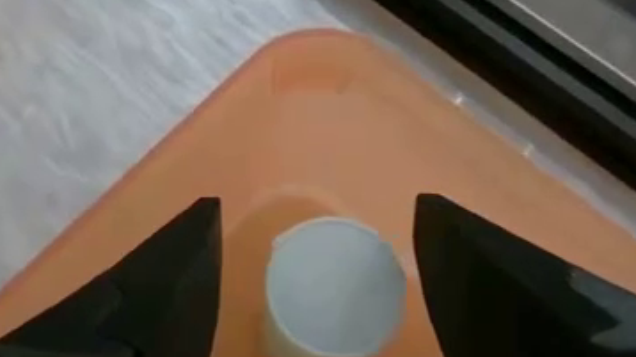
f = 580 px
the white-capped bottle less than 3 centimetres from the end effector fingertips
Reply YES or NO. YES
